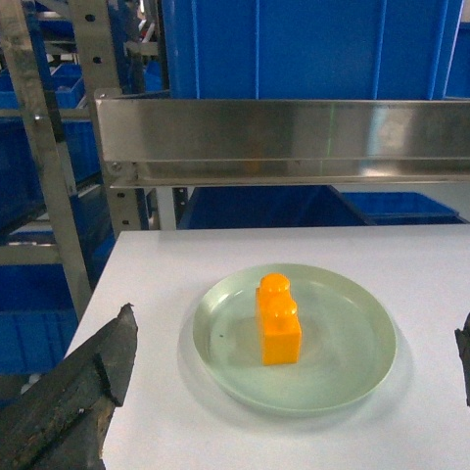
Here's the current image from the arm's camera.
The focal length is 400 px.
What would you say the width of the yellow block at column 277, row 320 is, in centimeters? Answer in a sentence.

The yellow block at column 277, row 320 measures 3.6 cm across.

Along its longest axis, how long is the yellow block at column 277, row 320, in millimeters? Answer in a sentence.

Physically, the yellow block at column 277, row 320 is about 78 mm in length.

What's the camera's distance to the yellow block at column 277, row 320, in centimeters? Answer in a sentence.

The yellow block at column 277, row 320 sits 31.9 cm from the camera.

